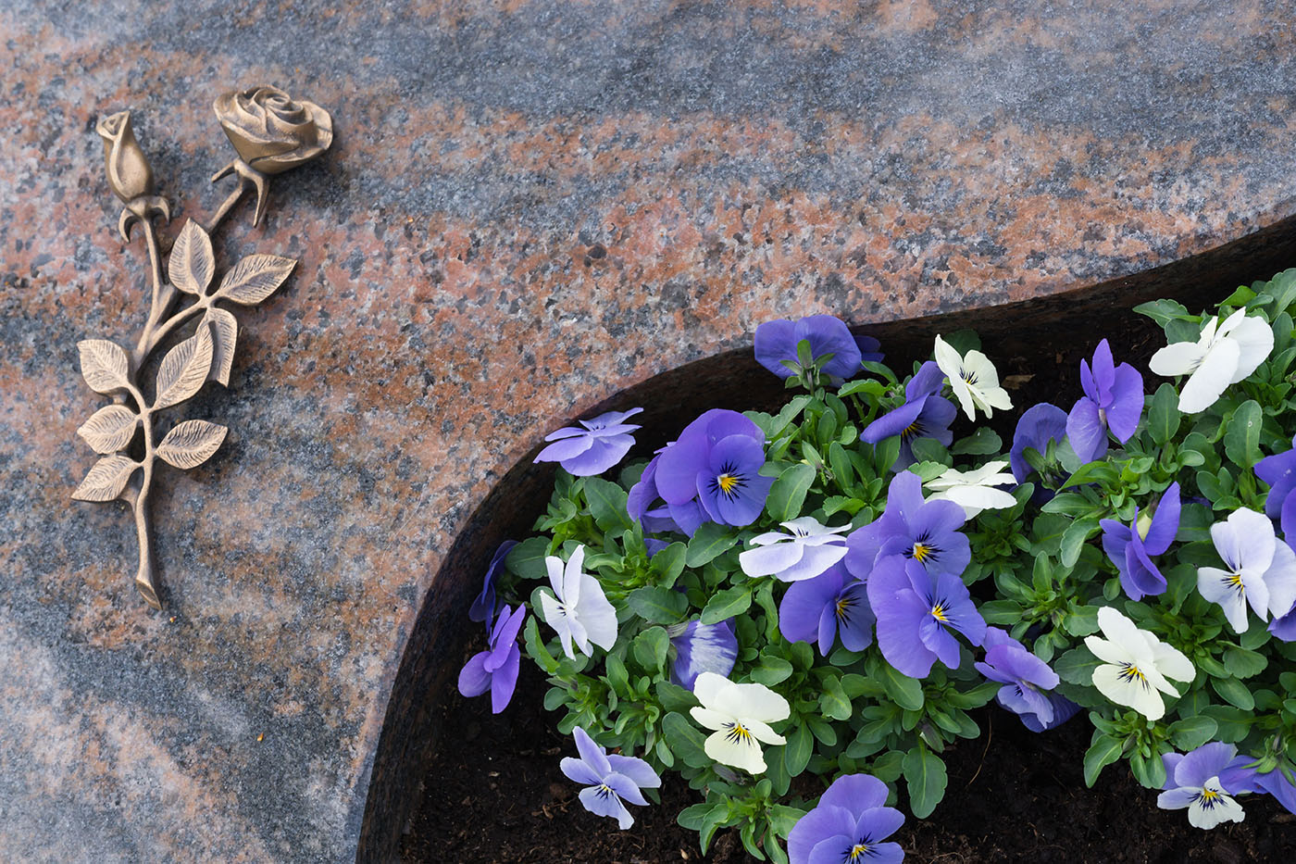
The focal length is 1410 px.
Which would need a longer box to fit in, the bronze rose ornament at pixel [205, 301] or the white pansy at pixel [1215, 358]?
the bronze rose ornament
Compare the depth of the bronze rose ornament at pixel [205, 301] and the white pansy at pixel [1215, 358]. Which is farther?
the bronze rose ornament
Is the purple pansy at pixel [920, 615] more than 2 cm in width?
yes
